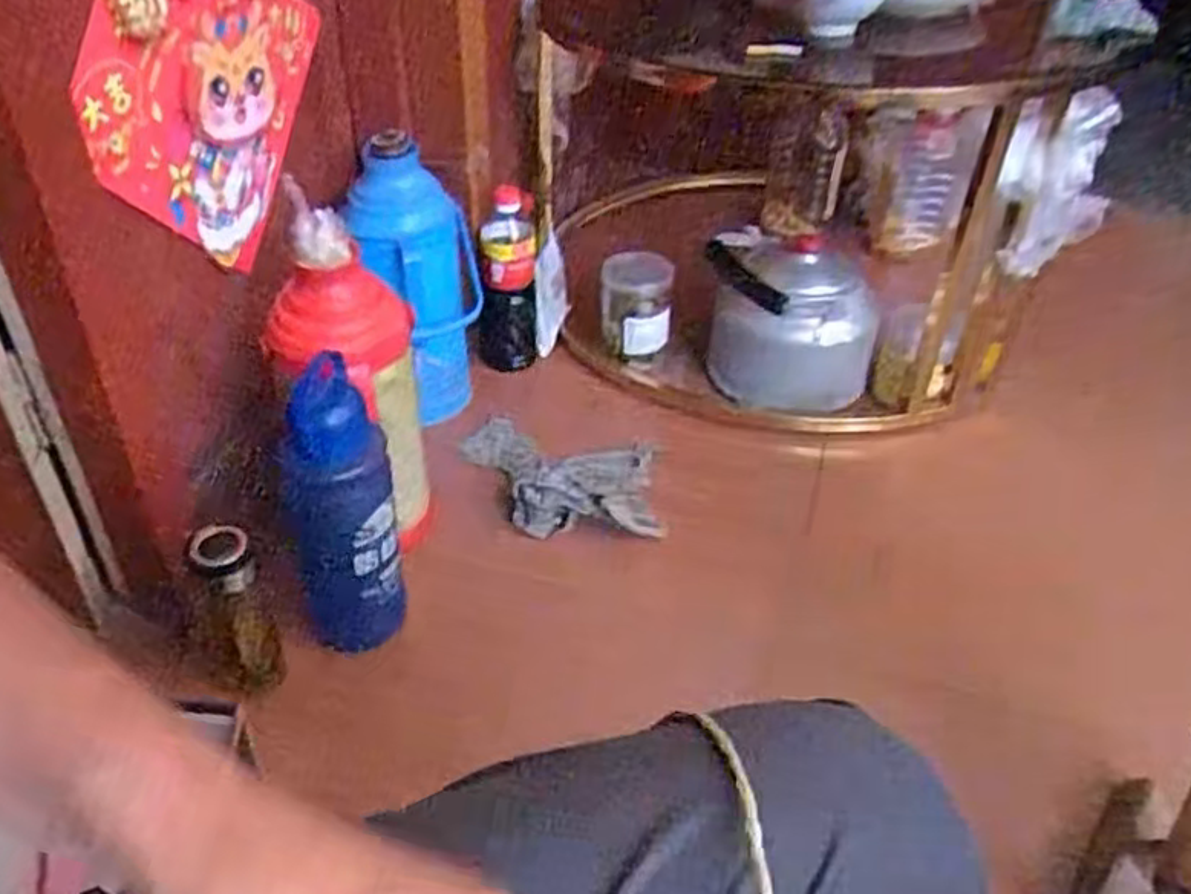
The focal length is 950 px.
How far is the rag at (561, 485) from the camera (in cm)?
118.8
